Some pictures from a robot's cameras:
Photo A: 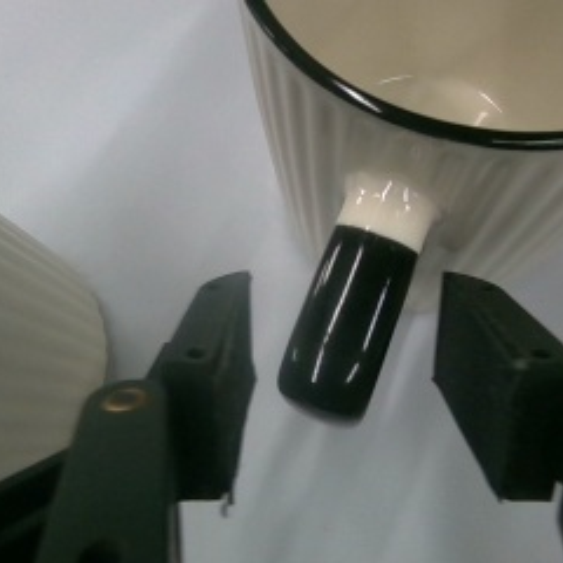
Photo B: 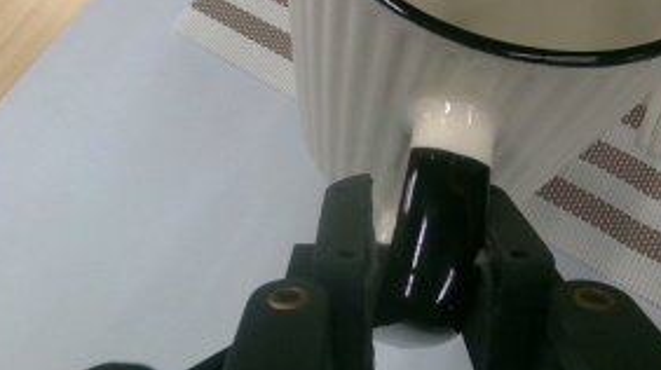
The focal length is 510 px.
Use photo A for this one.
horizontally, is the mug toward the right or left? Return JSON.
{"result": "right"}
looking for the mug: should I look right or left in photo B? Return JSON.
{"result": "right"}
